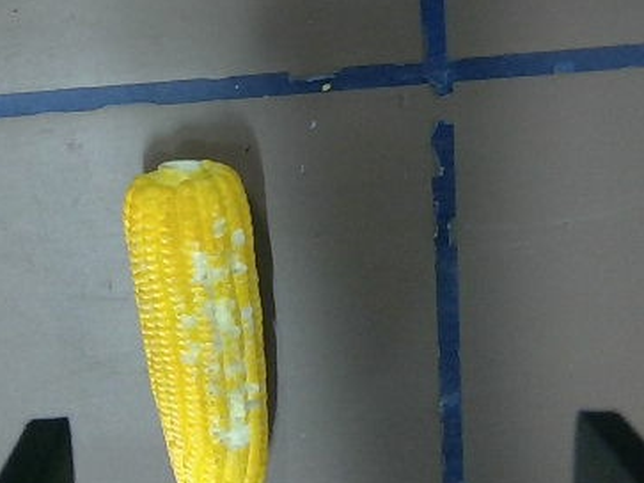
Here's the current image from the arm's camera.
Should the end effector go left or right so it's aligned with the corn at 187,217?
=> left
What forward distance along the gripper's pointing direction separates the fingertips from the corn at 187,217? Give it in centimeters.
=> ~15.9cm
